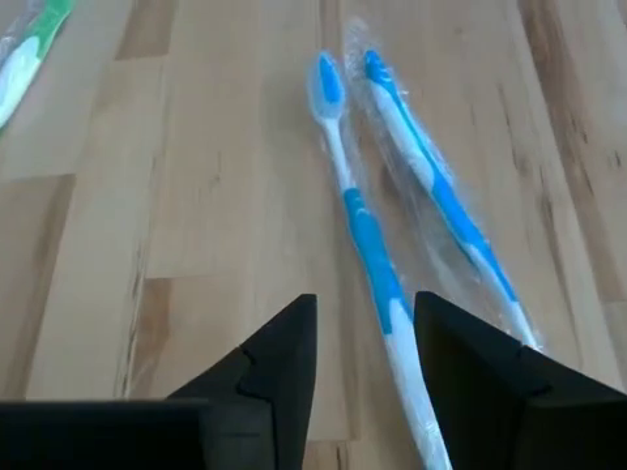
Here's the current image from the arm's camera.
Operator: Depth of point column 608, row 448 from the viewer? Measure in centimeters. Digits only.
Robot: 4.2
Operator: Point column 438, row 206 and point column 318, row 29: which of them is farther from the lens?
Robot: point column 318, row 29
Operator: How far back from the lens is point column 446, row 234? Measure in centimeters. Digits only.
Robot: 16.2
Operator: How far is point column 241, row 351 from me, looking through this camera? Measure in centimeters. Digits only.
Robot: 7.2
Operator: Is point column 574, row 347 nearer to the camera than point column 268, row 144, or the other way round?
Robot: point column 574, row 347
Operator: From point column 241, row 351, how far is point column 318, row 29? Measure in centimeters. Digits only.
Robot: 19.1
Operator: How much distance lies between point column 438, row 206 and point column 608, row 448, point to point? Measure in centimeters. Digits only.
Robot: 13.0
